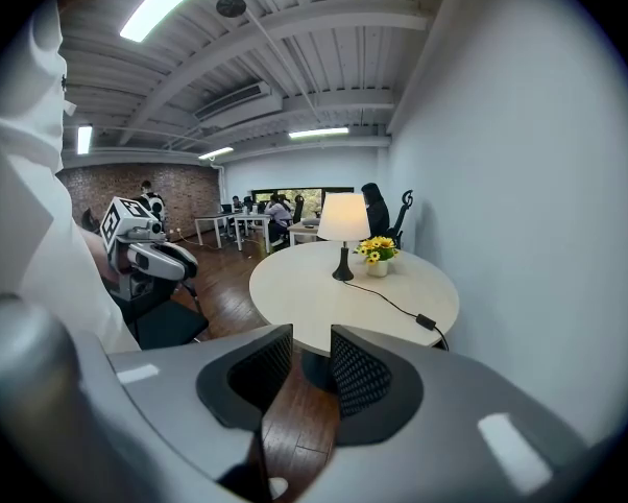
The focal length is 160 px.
1. camera to the spot at pixel 431,270 distance pls
0.69 m
2. What distance is the spot at pixel 185,339 from the camera at?
0.60 m
3. The spot at pixel 333,189 and the spot at pixel 185,339: distance?
4.09 m
4. What distance separates the spot at pixel 197,145 from the spot at pixel 431,270?
5.27 m
5. the depth at the spot at pixel 196,137?
2.53 m
6. The spot at pixel 315,110 is how far from the camera?
2.10 m
